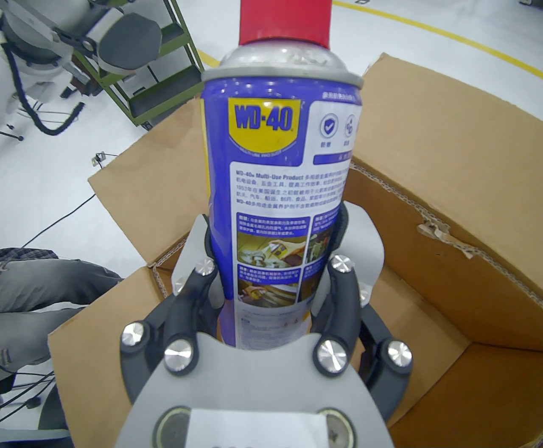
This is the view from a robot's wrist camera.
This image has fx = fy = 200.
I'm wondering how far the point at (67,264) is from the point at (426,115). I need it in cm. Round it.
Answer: 94 cm.
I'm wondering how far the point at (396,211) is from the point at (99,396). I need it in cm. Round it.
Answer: 31 cm.
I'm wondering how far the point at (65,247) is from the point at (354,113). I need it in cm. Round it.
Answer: 177 cm.
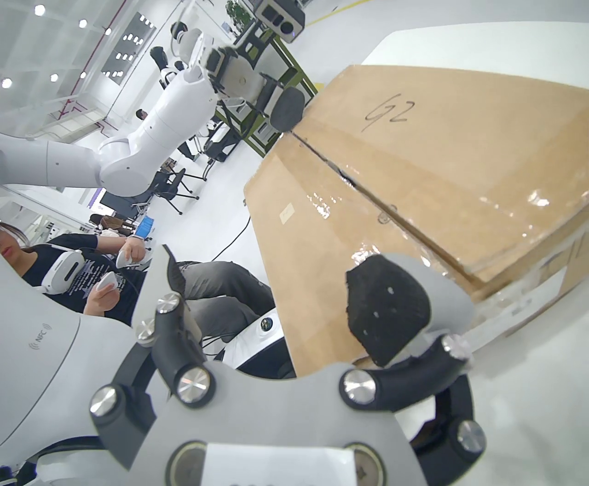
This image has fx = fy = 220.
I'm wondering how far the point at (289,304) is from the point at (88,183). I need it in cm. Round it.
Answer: 50 cm.
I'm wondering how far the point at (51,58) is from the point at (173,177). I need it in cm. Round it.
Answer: 337 cm.
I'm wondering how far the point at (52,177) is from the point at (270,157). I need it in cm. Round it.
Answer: 41 cm.
